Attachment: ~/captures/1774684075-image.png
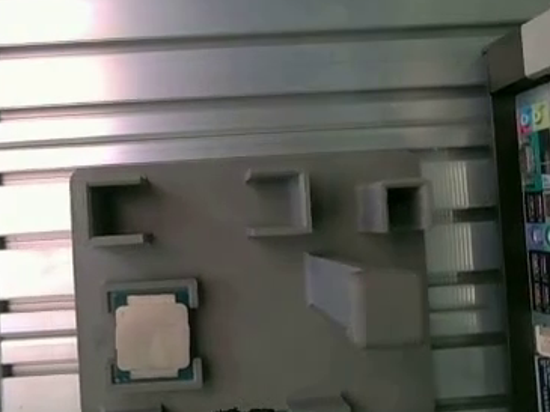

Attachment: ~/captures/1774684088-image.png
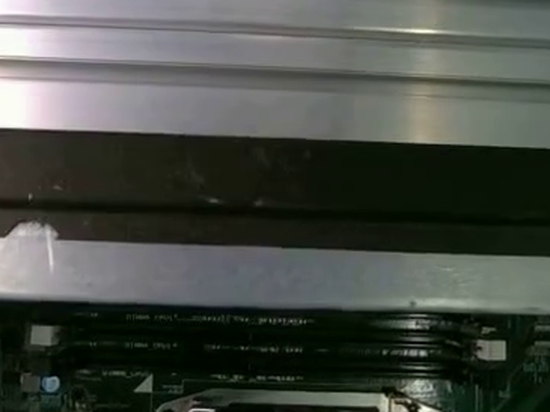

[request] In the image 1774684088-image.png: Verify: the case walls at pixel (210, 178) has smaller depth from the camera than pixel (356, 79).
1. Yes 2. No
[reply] 1. Yes
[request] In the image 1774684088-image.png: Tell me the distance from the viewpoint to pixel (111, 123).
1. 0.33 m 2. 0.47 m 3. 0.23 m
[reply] 3. 0.23 m
